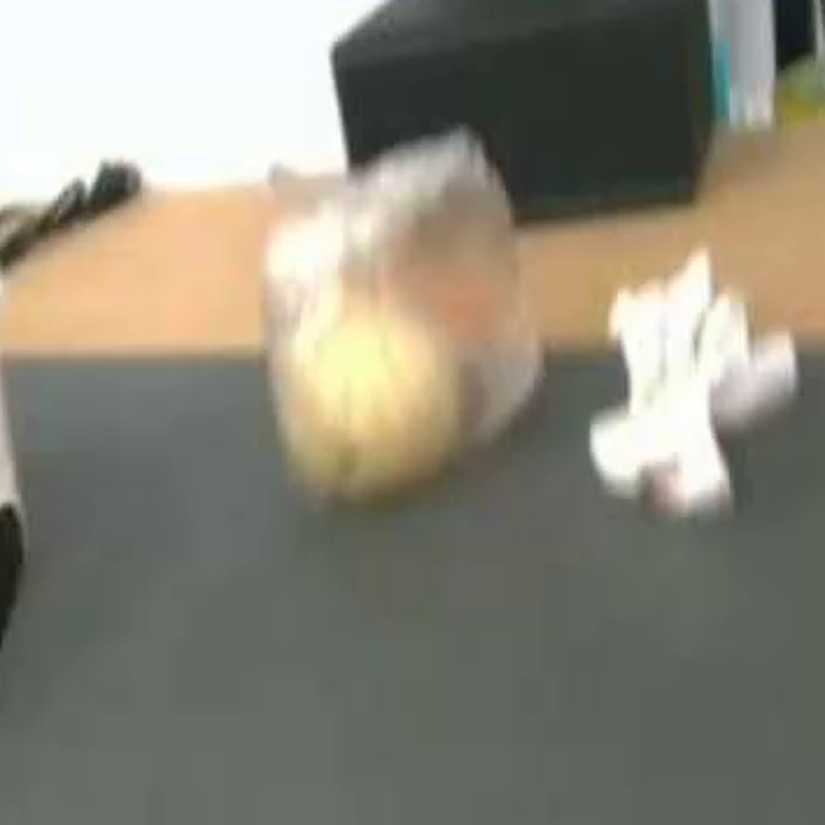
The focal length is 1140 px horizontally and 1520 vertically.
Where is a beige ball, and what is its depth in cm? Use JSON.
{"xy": [367, 378], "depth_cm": 42.2}
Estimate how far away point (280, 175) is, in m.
0.851
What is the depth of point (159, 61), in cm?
88.1
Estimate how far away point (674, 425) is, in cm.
39.0
